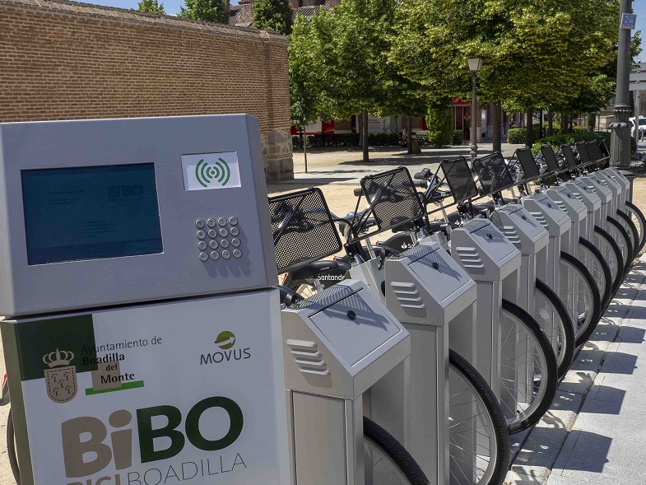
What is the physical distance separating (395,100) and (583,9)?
8260 mm

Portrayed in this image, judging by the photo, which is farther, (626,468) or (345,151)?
(345,151)

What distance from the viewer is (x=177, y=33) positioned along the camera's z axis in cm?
1735

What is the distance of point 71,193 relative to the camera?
1614 mm

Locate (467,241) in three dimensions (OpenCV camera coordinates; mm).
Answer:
(675, -4, 3238)

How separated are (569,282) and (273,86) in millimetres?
16961

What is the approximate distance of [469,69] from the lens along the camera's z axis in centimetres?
1854

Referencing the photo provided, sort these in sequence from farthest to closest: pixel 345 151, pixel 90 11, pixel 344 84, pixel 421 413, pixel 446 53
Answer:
pixel 345 151, pixel 344 84, pixel 446 53, pixel 90 11, pixel 421 413

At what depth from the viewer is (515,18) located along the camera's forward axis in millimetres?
19198

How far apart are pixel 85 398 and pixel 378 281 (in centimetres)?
165

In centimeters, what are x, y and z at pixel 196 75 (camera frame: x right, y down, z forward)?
(-327, -431, 1804)

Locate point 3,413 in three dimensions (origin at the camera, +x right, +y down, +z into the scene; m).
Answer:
(-1.95, 1.05, 4.28)

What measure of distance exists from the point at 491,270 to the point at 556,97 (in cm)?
1923

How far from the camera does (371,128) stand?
144ft

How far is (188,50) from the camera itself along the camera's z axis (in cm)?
1772

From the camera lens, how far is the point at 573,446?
138 inches

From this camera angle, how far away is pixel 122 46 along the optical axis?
1599 centimetres

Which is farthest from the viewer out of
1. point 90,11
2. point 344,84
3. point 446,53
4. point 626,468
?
point 344,84

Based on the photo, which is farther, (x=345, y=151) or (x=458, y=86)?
(x=345, y=151)

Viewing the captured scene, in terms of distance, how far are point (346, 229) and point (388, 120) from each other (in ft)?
132

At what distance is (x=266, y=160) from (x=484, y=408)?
18420 millimetres

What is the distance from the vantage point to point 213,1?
172 ft

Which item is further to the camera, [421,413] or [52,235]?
[421,413]
